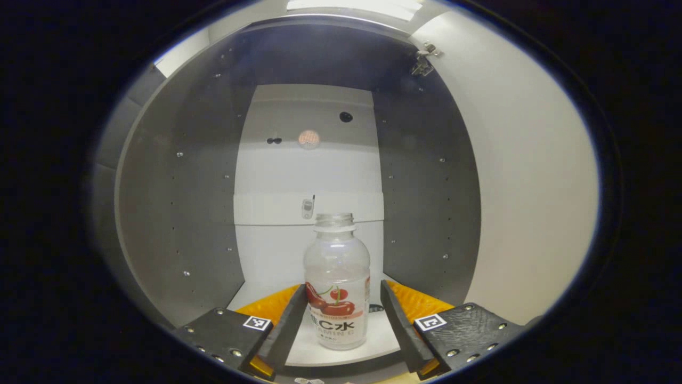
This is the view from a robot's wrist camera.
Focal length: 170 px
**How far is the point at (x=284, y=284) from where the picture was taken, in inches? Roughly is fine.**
Approximately 14 inches.

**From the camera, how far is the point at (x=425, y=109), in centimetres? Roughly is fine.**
Depth: 24 centimetres.

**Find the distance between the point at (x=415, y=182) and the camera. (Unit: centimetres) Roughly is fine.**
Depth: 29 centimetres.

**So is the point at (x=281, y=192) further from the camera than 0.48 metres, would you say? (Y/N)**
N

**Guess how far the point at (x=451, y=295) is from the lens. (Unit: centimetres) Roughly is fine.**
It's 17 centimetres away.

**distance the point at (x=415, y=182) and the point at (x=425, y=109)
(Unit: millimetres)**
Around 157 millimetres.

